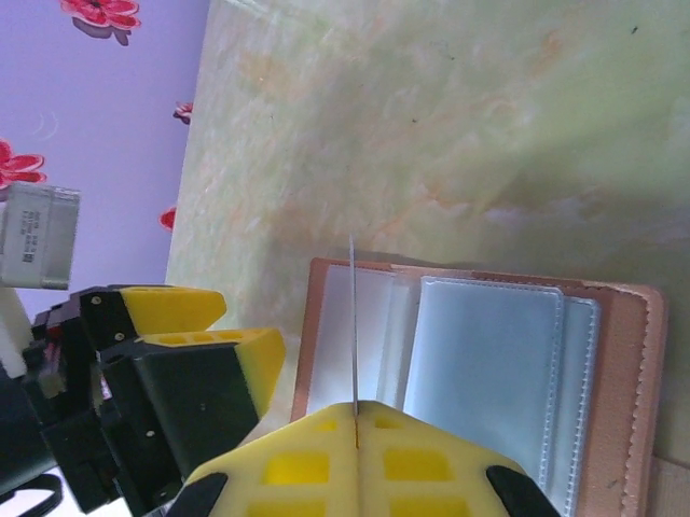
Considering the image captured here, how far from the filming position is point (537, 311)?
128 mm

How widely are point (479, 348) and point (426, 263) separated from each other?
47 mm

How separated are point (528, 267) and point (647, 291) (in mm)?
35

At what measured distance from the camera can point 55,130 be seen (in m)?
0.58

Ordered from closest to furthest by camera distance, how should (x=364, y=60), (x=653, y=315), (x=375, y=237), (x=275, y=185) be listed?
1. (x=653, y=315)
2. (x=375, y=237)
3. (x=364, y=60)
4. (x=275, y=185)

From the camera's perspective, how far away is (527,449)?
0.12 m

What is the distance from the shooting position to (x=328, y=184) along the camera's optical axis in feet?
0.83

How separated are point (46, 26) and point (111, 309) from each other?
559mm

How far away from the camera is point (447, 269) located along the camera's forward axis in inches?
6.39

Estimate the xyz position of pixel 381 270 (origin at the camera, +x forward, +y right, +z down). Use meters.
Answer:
(0.189, 0.015, 0.005)

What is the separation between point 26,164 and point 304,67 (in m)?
0.48

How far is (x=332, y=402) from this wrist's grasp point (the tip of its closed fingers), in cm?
11.7

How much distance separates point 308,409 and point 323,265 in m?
0.08

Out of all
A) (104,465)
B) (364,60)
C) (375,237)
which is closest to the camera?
(104,465)

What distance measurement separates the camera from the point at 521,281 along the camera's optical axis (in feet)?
0.45

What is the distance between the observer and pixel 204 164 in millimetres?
499

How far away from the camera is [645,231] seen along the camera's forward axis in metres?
0.11

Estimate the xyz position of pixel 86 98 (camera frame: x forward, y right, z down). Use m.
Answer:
(0.604, -0.380, -0.234)

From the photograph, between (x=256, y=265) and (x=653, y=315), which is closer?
(x=653, y=315)

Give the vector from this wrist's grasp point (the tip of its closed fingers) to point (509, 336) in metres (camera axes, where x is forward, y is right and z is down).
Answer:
(0.041, 0.050, -0.012)

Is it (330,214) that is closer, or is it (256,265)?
(330,214)

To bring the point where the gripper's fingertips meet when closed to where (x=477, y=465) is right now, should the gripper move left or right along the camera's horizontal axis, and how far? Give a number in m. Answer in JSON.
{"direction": "right", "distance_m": 0.018}

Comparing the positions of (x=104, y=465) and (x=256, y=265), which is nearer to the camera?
(x=104, y=465)

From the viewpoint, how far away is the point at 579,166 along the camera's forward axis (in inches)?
5.05

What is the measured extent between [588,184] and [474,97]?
0.06m

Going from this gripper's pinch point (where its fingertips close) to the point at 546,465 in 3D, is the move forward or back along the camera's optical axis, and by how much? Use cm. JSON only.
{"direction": "forward", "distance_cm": 2.7}

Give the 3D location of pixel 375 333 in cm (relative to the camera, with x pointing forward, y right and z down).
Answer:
(18.5, 1.2, 3.3)
